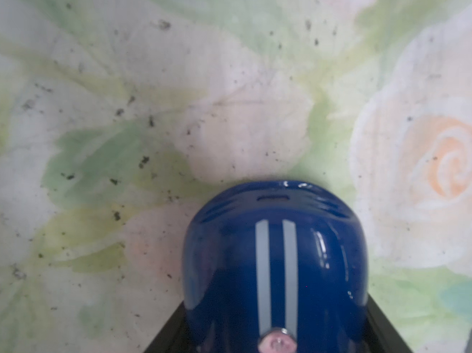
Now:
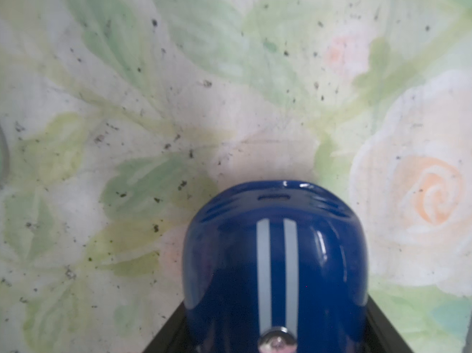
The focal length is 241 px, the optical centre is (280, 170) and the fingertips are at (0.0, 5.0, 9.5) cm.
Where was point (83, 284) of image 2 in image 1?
[36, 284]
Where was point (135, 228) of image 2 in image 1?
[91, 217]
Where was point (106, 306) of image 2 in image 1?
[69, 307]
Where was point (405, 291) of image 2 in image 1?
[411, 274]
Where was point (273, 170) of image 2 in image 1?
[256, 139]
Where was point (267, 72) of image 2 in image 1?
[243, 7]
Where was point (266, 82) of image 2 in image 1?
[242, 21]
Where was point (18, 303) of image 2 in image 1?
out of view
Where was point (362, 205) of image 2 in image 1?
[365, 178]
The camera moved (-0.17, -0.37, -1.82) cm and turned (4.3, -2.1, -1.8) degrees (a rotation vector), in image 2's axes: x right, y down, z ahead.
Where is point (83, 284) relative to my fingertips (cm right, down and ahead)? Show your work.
Same point in image 1: (36, 284)
Lens distortion: small
Corrected for the turn = (36, 284) rotated by (-4.3, 2.1, 1.8) degrees = (41, 295)
Parallax in x = 41 - 83 = -42 px
Pixels from centre = 41 - 280 = -239 px
Depth = (focal length * move right - pixels from centre * move ahead) / parallax = (241 * (-0.17) - (-239) * (-1.82)) / (-42) = (-40.97 - 434.98) / (-42) = -475.95 / (-42) = 11.3 cm
Right of the camera ≈ -9.2 cm
Down from the camera ≈ 5.0 cm
Offset = (right, down, depth) - fingertips = (-9.2, 5.0, 11.3) - (0.0, 5.0, 9.5) = (-9.2, 0.0, 1.8) cm
Between the fingers? no
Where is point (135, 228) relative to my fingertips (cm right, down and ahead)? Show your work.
Same point in image 1: (91, 217)
Lens distortion: small
Corrected for the turn = (91, 217) rotated by (-4.3, 2.1, 1.8) degrees = (100, 229)
Parallax in x = 100 - 135 = -35 px
Pixels from centre = 100 - 280 = -180 px
Depth = (focal length * move right - pixels from centre * move ahead) / parallax = (241 * (-0.17) - (-180) * (-1.82)) / (-35) = (-40.97 - 327.6) / (-35) = -368.57 / (-35) = 10.5 cm
Right of the camera = (x - centre x) * depth / focal length = (135 - 280) * 10.5 / 241 = -6.3 cm
Down from the camera = (y - centre y) * depth / focal length = (228 - 170) * 10.5 / 241 = 2.5 cm
Offset = (right, down, depth) - fingertips = (-6.3, 2.5, 10.5) - (0.0, 5.0, 9.5) = (-6.3, -2.5, 1.0) cm
Between the fingers? no
